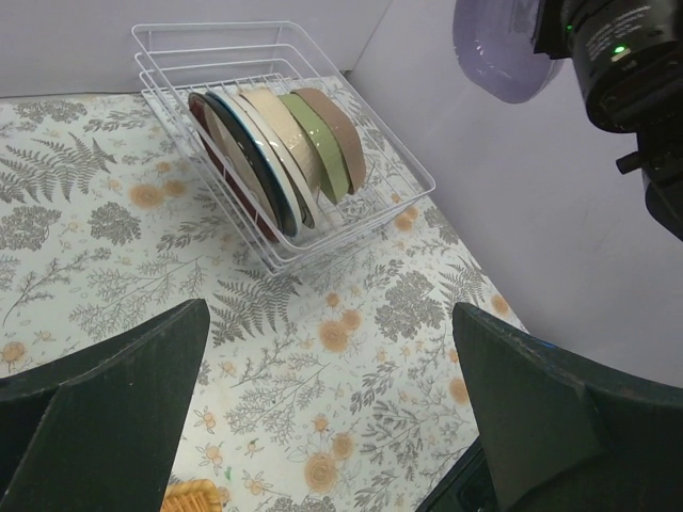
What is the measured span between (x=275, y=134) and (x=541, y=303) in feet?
1.944

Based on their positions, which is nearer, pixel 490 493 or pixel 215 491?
pixel 215 491

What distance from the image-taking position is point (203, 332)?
0.147 m

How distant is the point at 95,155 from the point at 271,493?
1.558ft

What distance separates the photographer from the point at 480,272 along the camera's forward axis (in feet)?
2.607

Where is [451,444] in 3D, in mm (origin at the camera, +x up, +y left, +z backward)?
(-259, -167, -583)

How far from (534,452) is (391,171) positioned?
76.6 centimetres

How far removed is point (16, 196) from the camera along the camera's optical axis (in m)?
0.479

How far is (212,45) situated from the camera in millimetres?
666

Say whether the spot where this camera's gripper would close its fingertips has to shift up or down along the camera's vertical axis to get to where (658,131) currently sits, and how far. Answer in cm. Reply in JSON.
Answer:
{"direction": "up", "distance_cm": 9.0}

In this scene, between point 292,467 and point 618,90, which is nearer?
point 618,90

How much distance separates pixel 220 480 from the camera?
433 mm

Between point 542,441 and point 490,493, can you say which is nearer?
point 542,441

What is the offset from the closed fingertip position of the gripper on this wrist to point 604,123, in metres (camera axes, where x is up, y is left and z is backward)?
(0.096, -0.156, -0.087)

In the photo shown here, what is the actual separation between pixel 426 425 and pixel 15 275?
20.96 inches

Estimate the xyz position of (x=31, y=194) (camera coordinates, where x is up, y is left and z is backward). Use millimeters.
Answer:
(77, 356, -488)

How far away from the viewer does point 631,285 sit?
2.171 feet

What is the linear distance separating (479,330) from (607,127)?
18.9 cm

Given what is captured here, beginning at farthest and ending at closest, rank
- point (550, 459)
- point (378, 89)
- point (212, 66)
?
point (378, 89), point (212, 66), point (550, 459)

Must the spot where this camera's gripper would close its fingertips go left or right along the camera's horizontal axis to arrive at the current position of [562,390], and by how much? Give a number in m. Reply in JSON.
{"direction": "right", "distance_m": 0.045}

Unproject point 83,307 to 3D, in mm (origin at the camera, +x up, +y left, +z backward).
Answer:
(-52, 273, -454)

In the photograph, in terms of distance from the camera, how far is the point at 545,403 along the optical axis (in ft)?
0.281

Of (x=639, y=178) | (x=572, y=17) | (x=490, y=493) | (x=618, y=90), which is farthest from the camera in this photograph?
(x=639, y=178)

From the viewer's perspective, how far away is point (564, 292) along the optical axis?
0.742 m

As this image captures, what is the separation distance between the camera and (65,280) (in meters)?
0.460

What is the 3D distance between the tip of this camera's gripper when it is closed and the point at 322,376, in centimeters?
41.7

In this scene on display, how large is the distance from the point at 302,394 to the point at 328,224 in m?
0.276
